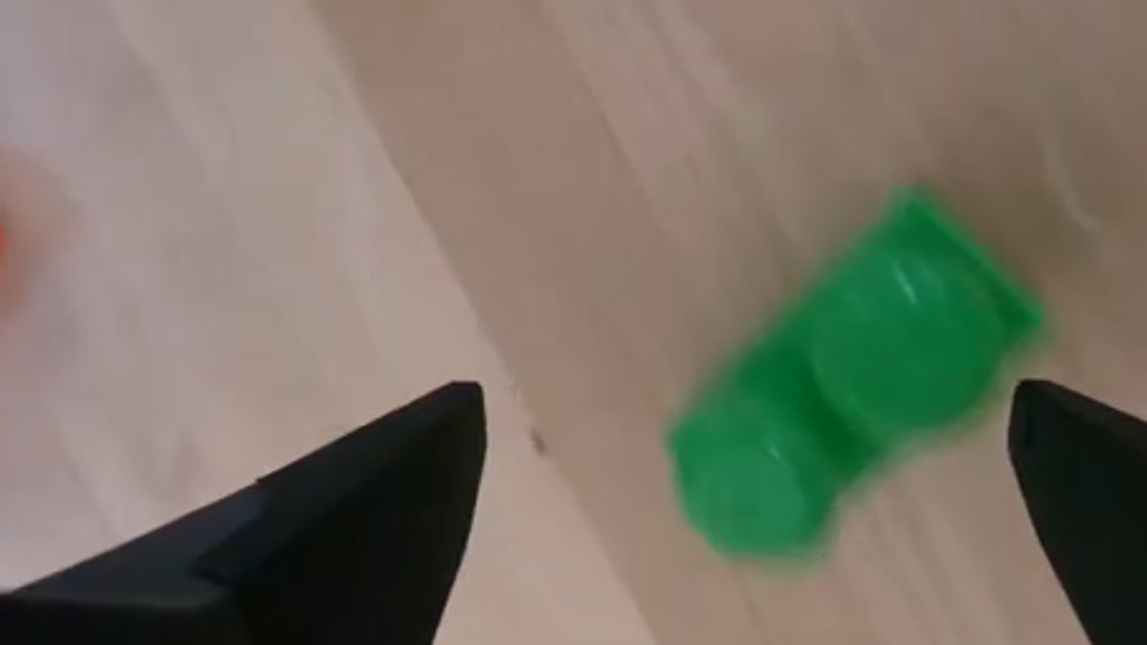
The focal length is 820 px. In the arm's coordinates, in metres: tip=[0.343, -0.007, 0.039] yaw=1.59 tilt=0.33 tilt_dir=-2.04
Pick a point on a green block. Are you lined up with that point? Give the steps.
Green block: at (870, 366)
Spot straight below the gripper: (784, 383)
Offset right in the image ≈ 0.013 m
Offset up in the image ≈ 0.006 m
Image right, in the arm's axes = (cos(yaw), sin(yaw)) = (cos(1.59), sin(1.59)) = (-0.019, 1.000)
Image up, in the arm's axes = (-sin(yaw), cos(yaw)) = (-1.000, -0.019)
Move = offset right × image right + offset up × image up = 0.013 × (-0.019, 1.000) + 0.006 × (-1.000, -0.019) = (-0.006, 0.013) m
Target = tip + move = (0.343, -0.007) + (-0.006, 0.013) = (0.337, 0.006) m
Length of the move = √((-0.006)² + 0.013²) = 0.014 m
Lined up (within 0.02 m)? 0.014 < 0.02, so yes
